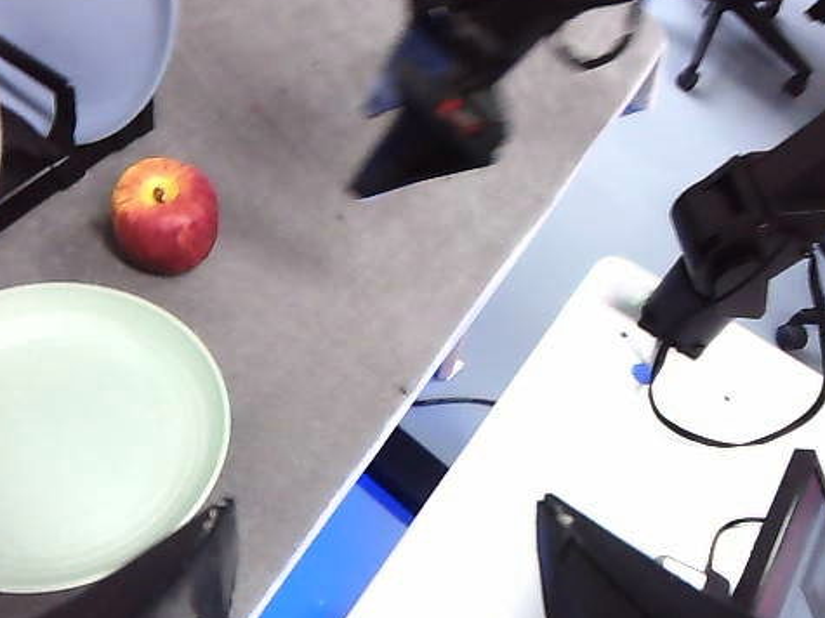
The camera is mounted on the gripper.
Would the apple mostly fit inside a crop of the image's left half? yes
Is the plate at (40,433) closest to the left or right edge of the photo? left
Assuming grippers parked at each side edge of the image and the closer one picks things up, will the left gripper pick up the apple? yes
